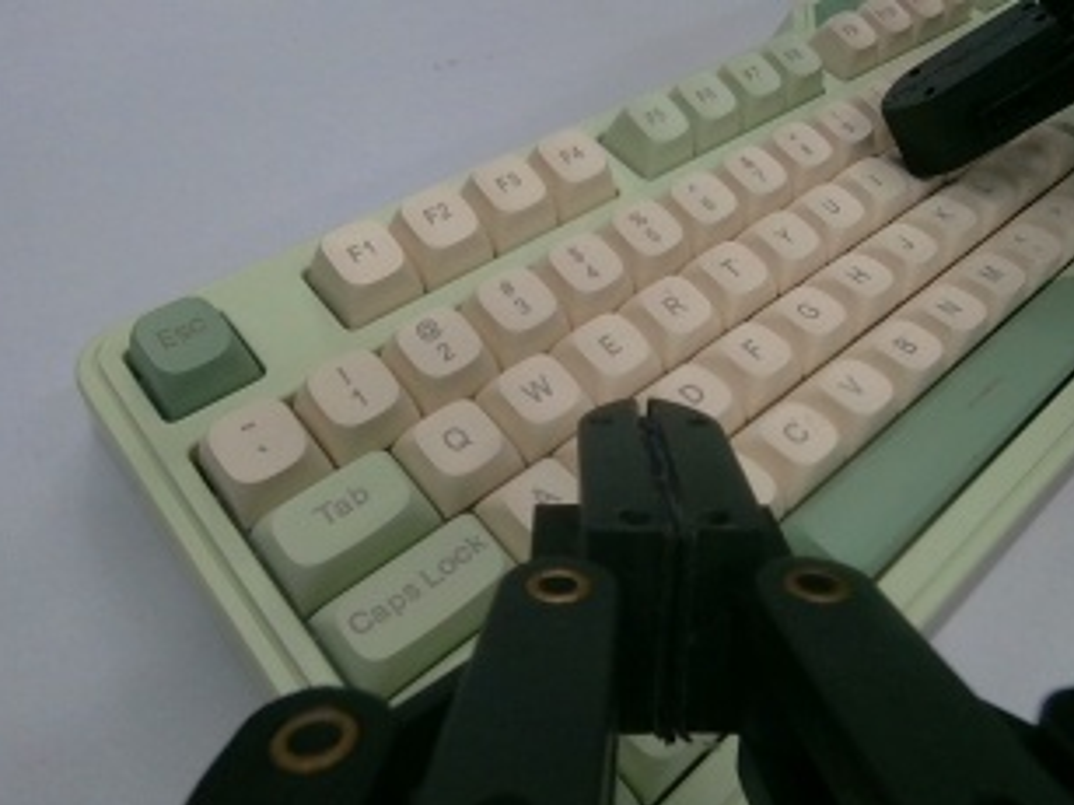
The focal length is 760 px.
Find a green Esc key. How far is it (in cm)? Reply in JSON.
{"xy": [190, 358], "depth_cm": 13.6}
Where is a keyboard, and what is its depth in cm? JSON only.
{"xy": [701, 253], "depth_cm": 17.8}
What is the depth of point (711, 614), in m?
0.075
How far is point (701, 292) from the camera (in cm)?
17.0
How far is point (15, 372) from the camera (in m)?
0.177
